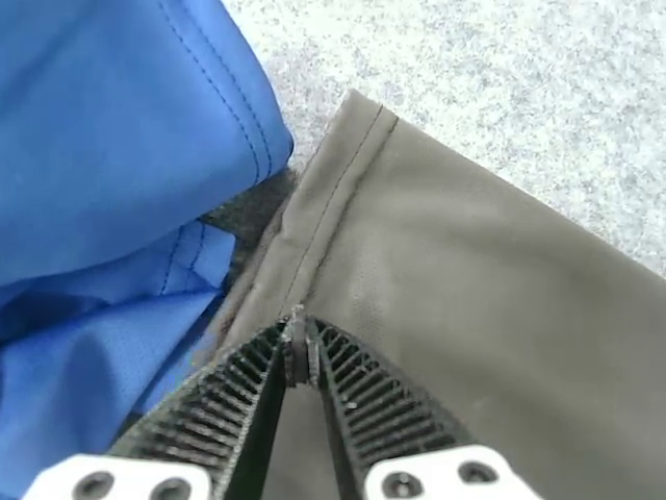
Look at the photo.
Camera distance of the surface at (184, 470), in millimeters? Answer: 72 millimeters
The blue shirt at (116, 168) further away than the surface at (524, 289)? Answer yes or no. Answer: no
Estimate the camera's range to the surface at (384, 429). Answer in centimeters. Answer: 8.5 centimeters
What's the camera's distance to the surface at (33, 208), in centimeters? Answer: 8.9 centimeters
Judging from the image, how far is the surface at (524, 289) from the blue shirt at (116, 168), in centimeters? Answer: 12.5 centimeters
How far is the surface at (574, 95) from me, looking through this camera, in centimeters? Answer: 18.0 centimeters
